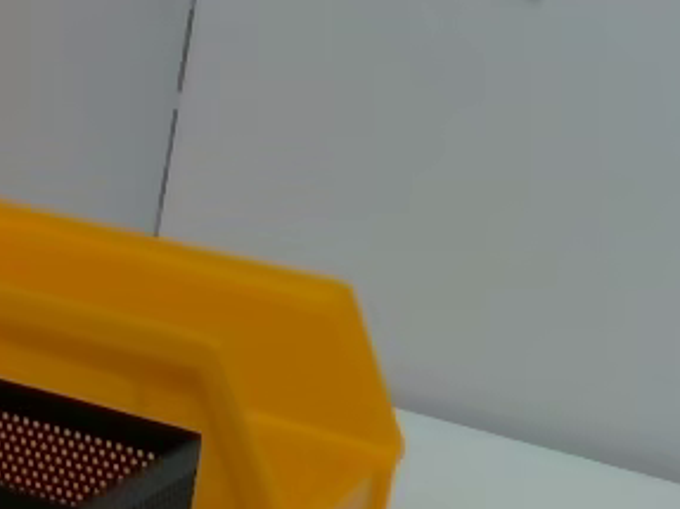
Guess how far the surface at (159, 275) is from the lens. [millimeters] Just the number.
580
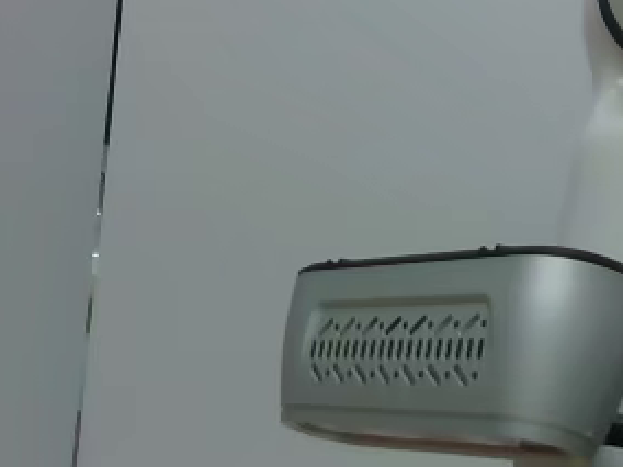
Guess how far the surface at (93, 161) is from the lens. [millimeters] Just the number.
894
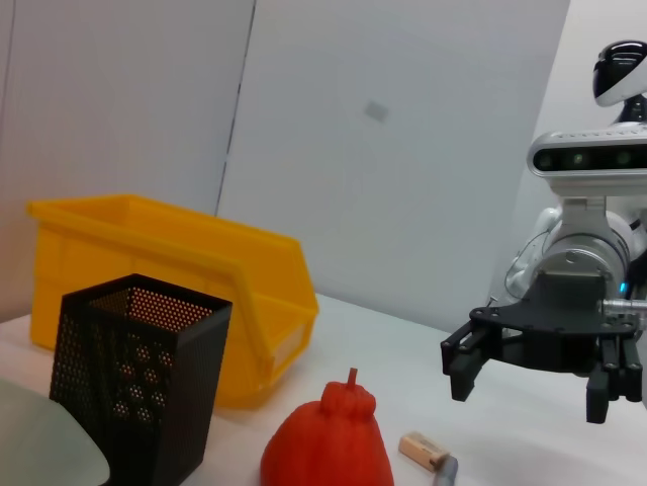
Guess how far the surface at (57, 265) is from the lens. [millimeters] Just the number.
485
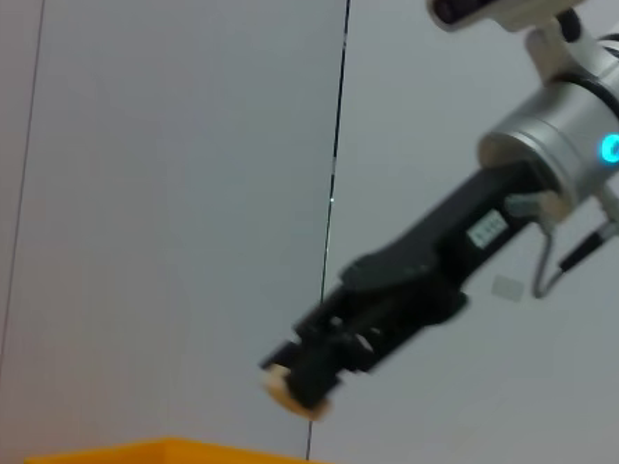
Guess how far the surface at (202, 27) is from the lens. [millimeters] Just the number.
718
